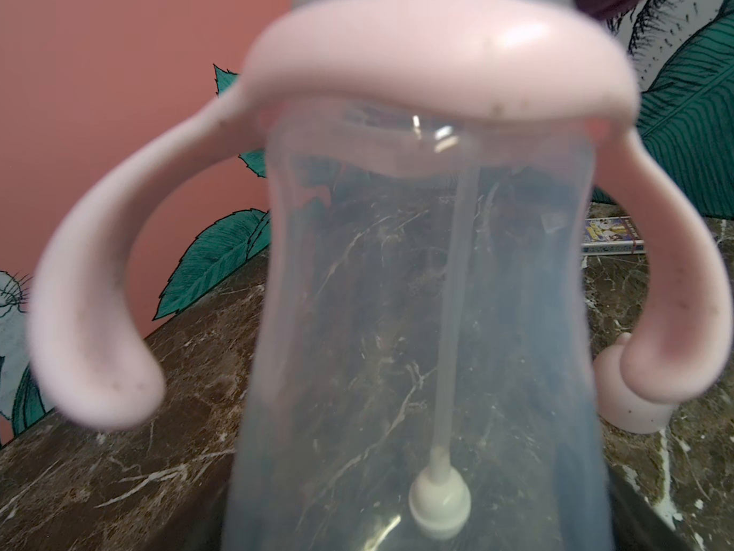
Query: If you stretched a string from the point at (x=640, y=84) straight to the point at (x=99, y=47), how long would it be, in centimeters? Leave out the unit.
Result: 73.2
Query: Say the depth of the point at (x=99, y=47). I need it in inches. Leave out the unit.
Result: 18.2
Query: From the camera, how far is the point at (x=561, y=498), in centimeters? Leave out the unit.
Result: 6.2
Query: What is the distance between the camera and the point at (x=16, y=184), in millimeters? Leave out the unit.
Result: 437
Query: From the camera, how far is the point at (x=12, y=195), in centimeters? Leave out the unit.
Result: 43.8
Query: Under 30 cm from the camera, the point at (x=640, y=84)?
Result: no
